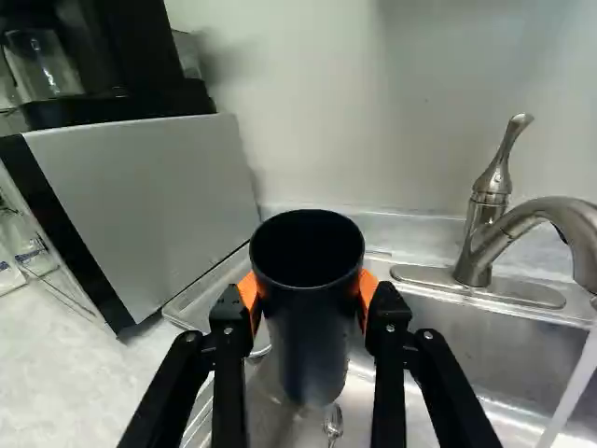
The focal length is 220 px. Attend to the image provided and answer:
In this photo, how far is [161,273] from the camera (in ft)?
1.270

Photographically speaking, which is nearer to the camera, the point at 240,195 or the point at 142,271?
the point at 142,271

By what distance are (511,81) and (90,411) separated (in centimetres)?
75.6

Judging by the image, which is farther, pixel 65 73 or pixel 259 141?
pixel 259 141

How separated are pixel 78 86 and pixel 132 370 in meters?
0.459

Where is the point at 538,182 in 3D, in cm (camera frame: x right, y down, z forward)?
(40.0, -8.6, 37.3)

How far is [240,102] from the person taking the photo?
54.8 centimetres

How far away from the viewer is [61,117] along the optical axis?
270 mm

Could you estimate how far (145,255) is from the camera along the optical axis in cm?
35.9

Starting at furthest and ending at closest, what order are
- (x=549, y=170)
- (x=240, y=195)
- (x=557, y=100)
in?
1. (x=240, y=195)
2. (x=549, y=170)
3. (x=557, y=100)

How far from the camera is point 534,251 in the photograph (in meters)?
0.396

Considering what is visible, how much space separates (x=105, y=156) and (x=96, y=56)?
158 millimetres

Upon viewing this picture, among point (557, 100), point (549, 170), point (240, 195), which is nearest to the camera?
point (557, 100)

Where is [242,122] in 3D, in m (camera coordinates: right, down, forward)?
(-0.165, -0.282, 0.572)

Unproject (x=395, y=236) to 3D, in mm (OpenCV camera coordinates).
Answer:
(199, 9, 501)

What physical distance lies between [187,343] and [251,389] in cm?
24.5

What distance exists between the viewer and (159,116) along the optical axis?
1.245 ft

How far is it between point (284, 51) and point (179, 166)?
318 millimetres

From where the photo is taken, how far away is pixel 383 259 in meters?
0.493

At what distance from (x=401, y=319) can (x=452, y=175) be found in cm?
41.3

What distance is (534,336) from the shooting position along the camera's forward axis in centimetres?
33.2

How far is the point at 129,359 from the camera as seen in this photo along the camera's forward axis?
33.8cm
